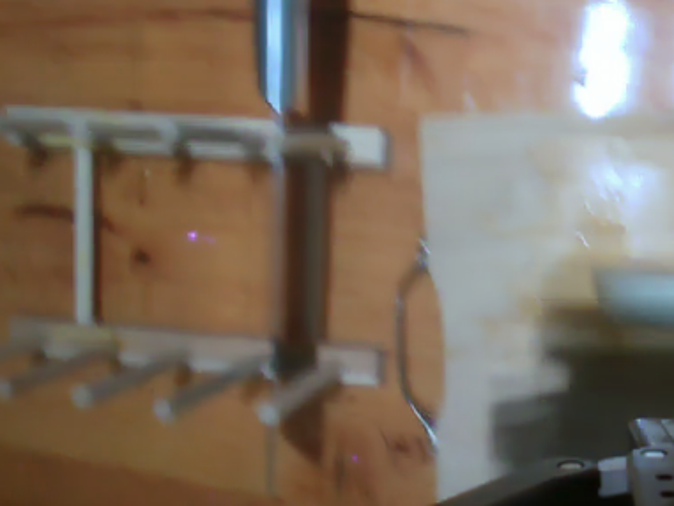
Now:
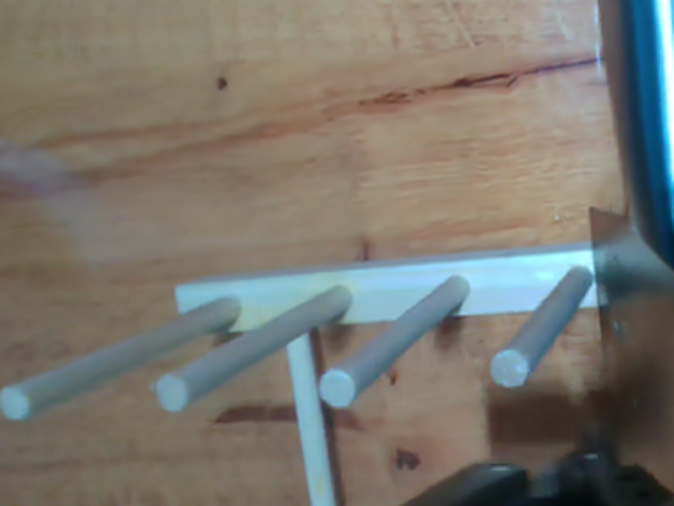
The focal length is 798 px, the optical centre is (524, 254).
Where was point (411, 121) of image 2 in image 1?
[179, 31]
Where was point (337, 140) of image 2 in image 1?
[128, 34]
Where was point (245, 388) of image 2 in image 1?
[38, 190]
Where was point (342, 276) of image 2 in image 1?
[112, 118]
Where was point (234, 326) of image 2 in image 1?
[35, 140]
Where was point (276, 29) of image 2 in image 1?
out of view
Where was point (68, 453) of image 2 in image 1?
out of view
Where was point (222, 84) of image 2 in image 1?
out of view
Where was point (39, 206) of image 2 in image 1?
out of view
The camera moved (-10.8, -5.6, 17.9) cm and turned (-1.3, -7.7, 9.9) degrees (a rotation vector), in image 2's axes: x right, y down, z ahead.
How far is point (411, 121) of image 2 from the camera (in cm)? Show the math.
Same point in image 1: (179, 31)
Lens distortion: small
Corrected for the turn = (179, 31) rotated by (1.3, 7.7, -9.9) degrees = (265, 74)
Shift in x = 265 - 411 = -146 px
Pixels from centre = 265 - 524 = -259 px
Depth = (focal length * move right - pixels from centre * move ahead) / shift = (798 * (-10.8) - (-259) * 17.9) / (-146) = (-8618.4 - (-4636.1)) / (-146) = -3982.3 / (-146) = 27.3 cm
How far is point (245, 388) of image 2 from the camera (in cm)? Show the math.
Same point in image 1: (38, 190)
Lens distortion: small
Corrected for the turn = (38, 190) rotated by (1.3, 7.7, -9.9) degrees = (169, 247)
Shift in y = 247 - 388 = -141 px
Pixels from centre = 247 - 254 = -7 px
Depth = (focal length * move down - pixels from centre * move ahead) / shift = (798 * (-5.6) - (-7) * 17.9) / (-141) = (-4468.8 - (-125.3)) / (-141) = -4343.5 / (-141) = 30.8 cm
